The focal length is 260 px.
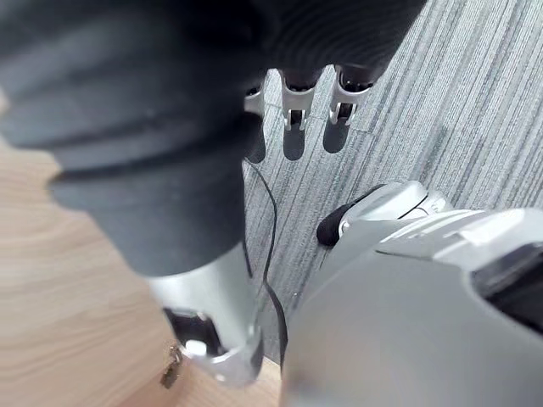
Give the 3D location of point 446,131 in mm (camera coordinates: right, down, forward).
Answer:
(380, -169, 532)

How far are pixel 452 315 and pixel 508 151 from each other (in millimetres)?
611

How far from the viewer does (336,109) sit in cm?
15.4

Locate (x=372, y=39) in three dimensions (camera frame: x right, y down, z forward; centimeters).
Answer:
(2.8, -4.5, 6.6)

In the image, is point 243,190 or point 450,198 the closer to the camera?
point 243,190

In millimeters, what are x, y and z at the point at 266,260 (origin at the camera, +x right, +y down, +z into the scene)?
(9, 121, 659)

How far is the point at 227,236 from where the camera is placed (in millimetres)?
61

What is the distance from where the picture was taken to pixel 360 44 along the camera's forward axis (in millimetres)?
66

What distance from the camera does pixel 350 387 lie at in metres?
0.09

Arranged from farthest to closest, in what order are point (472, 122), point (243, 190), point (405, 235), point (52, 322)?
1. point (472, 122)
2. point (52, 322)
3. point (405, 235)
4. point (243, 190)

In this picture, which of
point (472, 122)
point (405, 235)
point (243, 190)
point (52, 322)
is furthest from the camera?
point (472, 122)

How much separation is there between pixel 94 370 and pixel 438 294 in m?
0.46

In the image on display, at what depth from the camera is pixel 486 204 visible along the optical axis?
20.02 inches

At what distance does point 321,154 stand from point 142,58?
60.6 centimetres

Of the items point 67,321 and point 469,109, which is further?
point 469,109

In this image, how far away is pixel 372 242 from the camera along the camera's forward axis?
171 millimetres

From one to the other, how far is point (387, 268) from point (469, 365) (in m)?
0.06

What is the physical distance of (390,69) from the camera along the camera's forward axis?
1.868 ft

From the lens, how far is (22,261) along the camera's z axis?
261 mm

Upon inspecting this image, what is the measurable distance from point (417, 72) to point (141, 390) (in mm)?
843

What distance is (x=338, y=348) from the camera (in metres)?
0.10

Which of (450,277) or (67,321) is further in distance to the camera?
(67,321)

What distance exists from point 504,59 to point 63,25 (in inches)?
29.21
